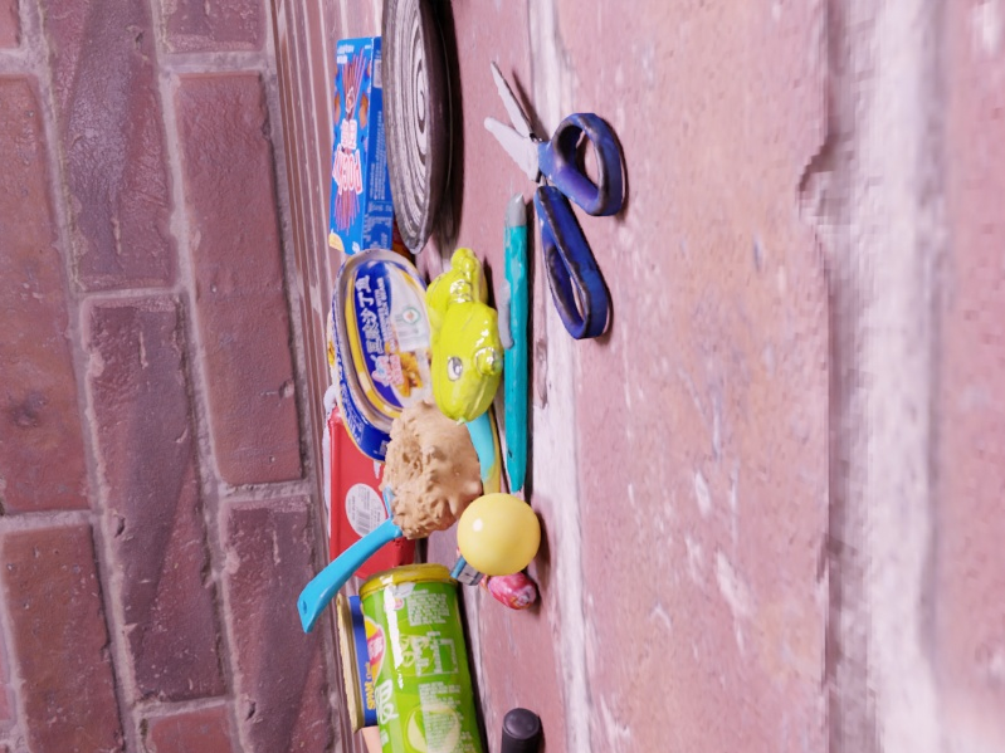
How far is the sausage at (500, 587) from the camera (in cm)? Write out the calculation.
Edges: (456, 559), (537, 601)
True span parallel to the image plane ≈ 5.1 cm
Apparent span = √((537 − 456)² + (601 − 559)²) = 91 px
Focal length ≈ 1150 px
Distance from the camera = focal length × true span / apparent span = 1150 × 5.1 / 91 = 64.5 cm
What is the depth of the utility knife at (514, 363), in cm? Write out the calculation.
Edges: (514, 196), (514, 494)
True span parallel to the image plane ≈ 14.2 cm
Apparent span = 494 − 196 = 298 px
Distance from the camera = focal length × true span / apparent span = 1150 × 14.2 / 298 = 54.8 cm
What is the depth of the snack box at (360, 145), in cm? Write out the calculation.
Edges: (361, 37), (360, 250)
True span parallel to the image plane ≈ 15.8 cm
Apparent span = √((361 − 360)² + (250 − 37)²) = 213 px
Distance from the camera = focal length × true span / apparent span = 1150 × 15.8 / 213 = 85.3 cm
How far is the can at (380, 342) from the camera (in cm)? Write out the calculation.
Edges: (366, 248), (384, 459)
True span parallel to the image plane ≈ 14.5 cm
Apparent span = √((384 − 366)² + (459 − 248)²) = 212 px
Distance from the camera = focal length × true span / apparent span = 1150 × 14.5 / 212 = 78.7 cm
